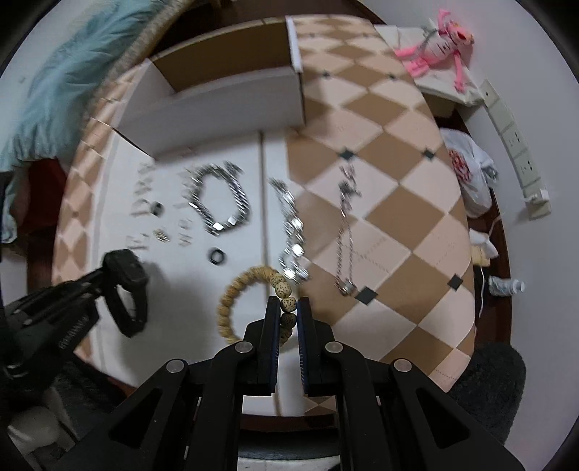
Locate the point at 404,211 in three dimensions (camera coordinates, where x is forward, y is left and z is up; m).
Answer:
(0.168, -0.097, 0.029)

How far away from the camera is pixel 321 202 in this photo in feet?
0.585

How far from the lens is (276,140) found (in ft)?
0.633

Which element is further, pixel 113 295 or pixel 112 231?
pixel 112 231

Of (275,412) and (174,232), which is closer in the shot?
(275,412)

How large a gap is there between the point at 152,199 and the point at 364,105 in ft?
0.793

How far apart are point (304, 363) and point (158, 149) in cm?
25.0

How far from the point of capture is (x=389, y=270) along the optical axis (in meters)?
0.163

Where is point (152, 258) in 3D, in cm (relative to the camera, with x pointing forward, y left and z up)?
(18.9, 13.2, -1.2)

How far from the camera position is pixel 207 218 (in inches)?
7.41

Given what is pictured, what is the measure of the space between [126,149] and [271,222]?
23.7 cm

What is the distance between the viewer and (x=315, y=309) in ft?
0.544

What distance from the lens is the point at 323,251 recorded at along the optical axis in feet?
0.564

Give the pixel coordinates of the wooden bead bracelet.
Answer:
[250,286]

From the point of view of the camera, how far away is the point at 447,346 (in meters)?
0.145

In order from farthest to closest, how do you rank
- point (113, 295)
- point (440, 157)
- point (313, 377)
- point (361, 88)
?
point (361, 88) > point (440, 157) > point (113, 295) > point (313, 377)

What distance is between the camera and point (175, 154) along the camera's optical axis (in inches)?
8.12

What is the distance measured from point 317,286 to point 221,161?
0.475ft
